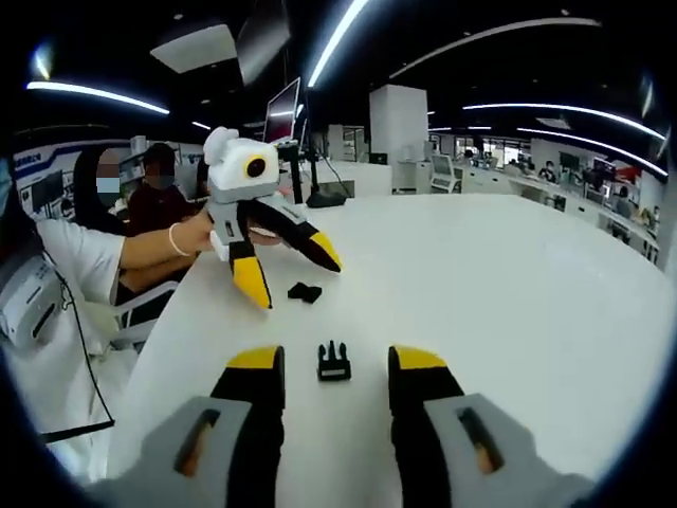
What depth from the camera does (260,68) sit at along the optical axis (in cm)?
66.0

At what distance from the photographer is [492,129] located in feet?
12.842

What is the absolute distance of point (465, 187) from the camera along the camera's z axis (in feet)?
8.693

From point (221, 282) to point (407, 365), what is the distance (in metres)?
0.226

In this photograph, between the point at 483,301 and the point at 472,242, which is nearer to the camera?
the point at 483,301

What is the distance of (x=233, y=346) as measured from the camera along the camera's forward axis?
0.148 m

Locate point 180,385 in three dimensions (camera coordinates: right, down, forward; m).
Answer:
(-0.110, 0.092, 0.106)

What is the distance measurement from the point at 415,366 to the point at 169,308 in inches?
9.36

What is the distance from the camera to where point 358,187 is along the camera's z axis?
2084mm

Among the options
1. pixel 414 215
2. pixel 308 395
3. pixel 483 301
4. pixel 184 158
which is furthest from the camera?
pixel 184 158

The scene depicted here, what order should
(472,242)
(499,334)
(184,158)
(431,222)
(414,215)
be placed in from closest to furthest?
(499,334)
(472,242)
(431,222)
(414,215)
(184,158)

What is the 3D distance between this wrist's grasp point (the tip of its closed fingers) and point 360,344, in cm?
2.5

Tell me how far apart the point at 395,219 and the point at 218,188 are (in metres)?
0.319

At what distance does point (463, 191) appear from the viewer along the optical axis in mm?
2699

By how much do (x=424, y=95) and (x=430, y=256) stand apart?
5540 mm

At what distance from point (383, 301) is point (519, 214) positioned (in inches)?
21.95

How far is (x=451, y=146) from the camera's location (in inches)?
195.74

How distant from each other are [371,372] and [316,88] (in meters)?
5.843

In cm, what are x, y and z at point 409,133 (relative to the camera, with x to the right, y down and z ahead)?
(160.0, -265.7, 428.6)

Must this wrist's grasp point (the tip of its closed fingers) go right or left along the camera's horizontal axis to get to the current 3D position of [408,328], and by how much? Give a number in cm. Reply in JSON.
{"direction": "right", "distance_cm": 4.3}

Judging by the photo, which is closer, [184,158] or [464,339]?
[464,339]

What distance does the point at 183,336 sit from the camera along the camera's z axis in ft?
0.501

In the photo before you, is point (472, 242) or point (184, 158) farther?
point (184, 158)

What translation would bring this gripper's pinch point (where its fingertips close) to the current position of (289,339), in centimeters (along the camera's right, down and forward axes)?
(-4.8, 0.9, 3.0)

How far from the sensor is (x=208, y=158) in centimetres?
19.9

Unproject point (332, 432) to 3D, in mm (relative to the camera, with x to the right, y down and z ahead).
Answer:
(-3, 94, 90)

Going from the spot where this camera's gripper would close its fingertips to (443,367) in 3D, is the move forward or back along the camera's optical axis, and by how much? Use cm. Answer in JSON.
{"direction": "back", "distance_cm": 4.7}
